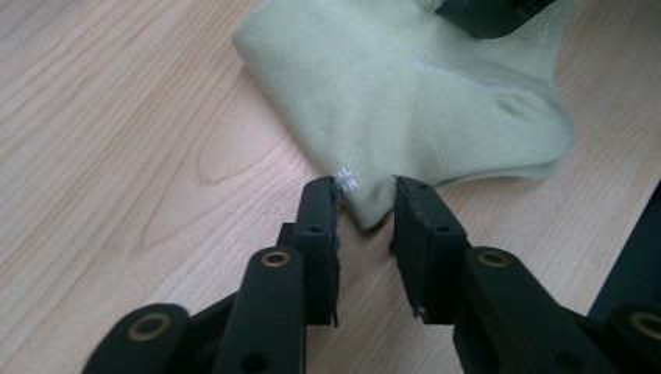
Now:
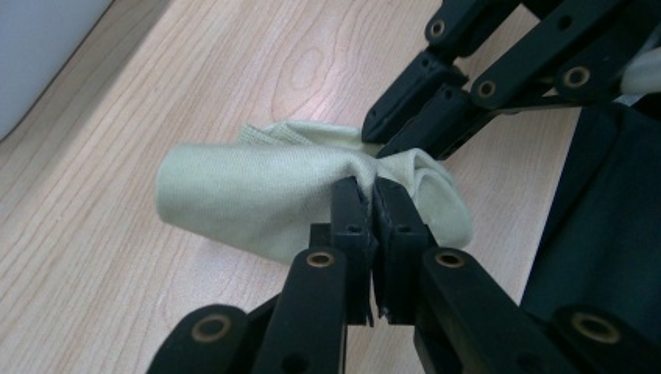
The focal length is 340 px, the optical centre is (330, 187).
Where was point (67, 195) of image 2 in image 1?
[115, 14]
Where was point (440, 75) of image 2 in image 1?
moved
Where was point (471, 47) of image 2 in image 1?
moved
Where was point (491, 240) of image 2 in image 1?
[599, 164]
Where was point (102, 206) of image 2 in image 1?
[151, 33]
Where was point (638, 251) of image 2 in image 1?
out of view
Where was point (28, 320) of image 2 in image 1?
[47, 135]
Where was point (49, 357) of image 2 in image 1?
[61, 180]
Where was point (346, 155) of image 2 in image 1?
moved
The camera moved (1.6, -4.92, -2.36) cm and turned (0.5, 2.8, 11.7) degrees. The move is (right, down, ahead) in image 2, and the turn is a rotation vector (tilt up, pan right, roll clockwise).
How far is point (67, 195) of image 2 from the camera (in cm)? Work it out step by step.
Same point in image 1: (115, 14)
Lens distortion: small
Corrected for the turn = (115, 14) rotated by (-0.5, -2.8, -11.7) degrees = (60, 62)
Shift in y = 62 − 195 = -133 px
Pixels from centre = 62 − 187 = -125 px
Depth = (focal length × move down − pixels from centre × move ahead) ÷ shift = (340 × (-4.92) − (-125) × (-2.36)) ÷ (-133) = (-1672.8 − 295) ÷ (-133) = -1967.8 ÷ (-133) = 14.8 cm
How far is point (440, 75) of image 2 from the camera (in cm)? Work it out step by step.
Same point in image 1: it moved, so can't triangulate
Depth by eye ≈ 11.7 cm
